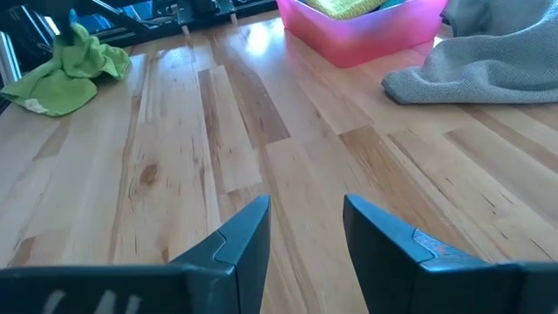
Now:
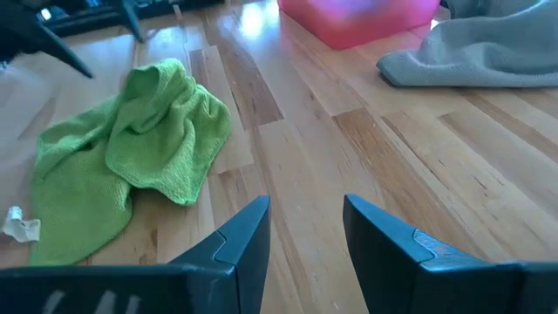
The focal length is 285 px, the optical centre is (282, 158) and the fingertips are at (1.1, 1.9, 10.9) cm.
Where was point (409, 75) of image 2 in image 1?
[414, 93]
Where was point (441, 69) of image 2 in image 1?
[445, 86]
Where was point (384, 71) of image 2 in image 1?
[388, 89]
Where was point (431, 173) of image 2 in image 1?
[438, 191]
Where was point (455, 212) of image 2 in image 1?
[463, 231]
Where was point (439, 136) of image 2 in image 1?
[446, 153]
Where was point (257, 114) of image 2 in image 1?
[265, 133]
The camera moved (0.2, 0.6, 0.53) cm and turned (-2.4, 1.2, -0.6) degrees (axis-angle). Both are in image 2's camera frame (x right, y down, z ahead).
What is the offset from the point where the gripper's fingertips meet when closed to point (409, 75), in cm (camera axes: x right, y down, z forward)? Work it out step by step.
Match in image 1: (414, 93)
Lens distortion: small
With the camera's turn undone = (414, 93) rotated by (2.4, -1.2, 0.6) degrees = (409, 82)
Shift in y = 82 - 75 = 7 px, too small to triangulate
Depth ~ 30.3 cm
Right of the camera = (x - centre x) * depth / focal length = (409 - 282) * 30.3 / 285 = 13.5 cm
Down from the camera = (y - centre y) * depth / focal length = (75 - 158) * 30.3 / 285 = -8.8 cm
Offset = (right, down, depth) - fingertips = (13.5, -8.8, 30.3) - (1.1, 1.9, 10.9) = (12.4, -10.7, 19.4) cm
Between the fingers? no
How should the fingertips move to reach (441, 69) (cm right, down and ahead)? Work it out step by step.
Match in image 1: (445, 86)
Lens distortion: small
With the camera's turn undone = (445, 86) rotated by (2.4, -1.2, 0.6) degrees = (440, 76)
Shift in y = 76 - 69 = 7 px, too small to triangulate
Depth ~ 29.1 cm
Right of the camera ~ 16.5 cm
Down from the camera ~ -9.2 cm
Offset = (right, down, depth) - fingertips = (16.5, -9.2, 29.1) - (1.1, 1.9, 10.9) = (15.4, -11.1, 18.2) cm
Between the fingers? no
